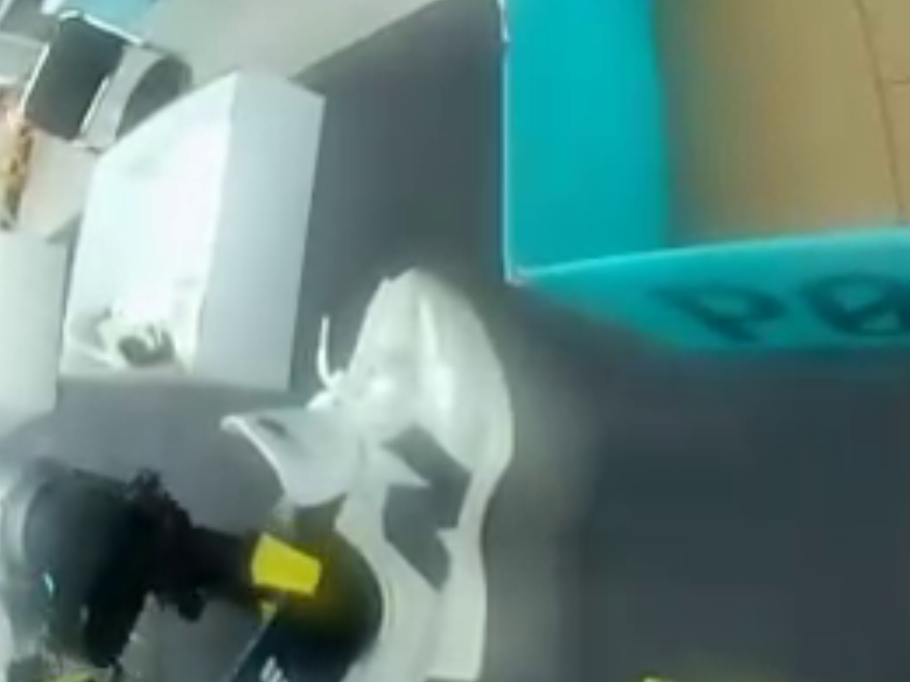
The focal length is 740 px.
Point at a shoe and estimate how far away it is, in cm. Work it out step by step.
Pixel: (407, 431)
Endpoints: (350, 364), (479, 674)
Size in pixels = √((479 - 350)² + (674 - 364)²) = 336 px
True size ≈ 22.3 cm
Depth = focal length × true size / size in pixels = 740 × 22.3 / 336 = 49.1 cm
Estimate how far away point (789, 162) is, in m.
0.34
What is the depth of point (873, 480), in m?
0.30
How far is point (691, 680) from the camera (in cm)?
36.4
